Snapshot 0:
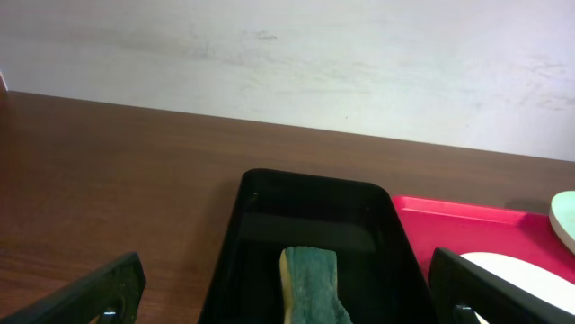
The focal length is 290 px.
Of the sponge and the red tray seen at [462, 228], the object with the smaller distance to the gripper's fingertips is the sponge.
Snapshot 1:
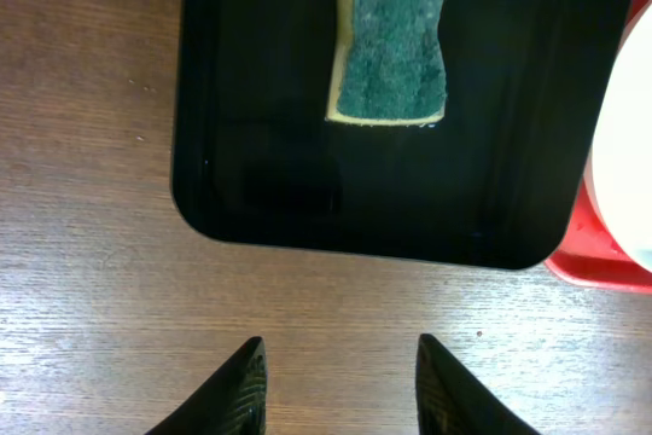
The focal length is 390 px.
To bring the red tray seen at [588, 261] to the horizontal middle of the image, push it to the left.
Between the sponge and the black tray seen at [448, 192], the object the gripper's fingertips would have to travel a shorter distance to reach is the sponge.
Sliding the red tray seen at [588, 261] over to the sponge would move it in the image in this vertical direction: up.
